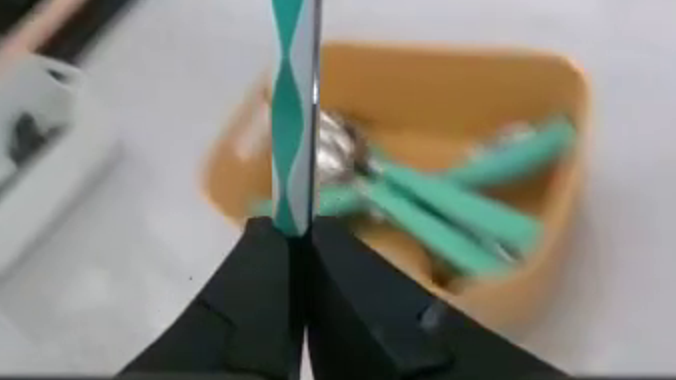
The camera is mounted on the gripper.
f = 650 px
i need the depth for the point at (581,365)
346 mm.
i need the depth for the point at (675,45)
450 mm.
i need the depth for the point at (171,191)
514 mm.
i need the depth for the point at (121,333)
440 mm.
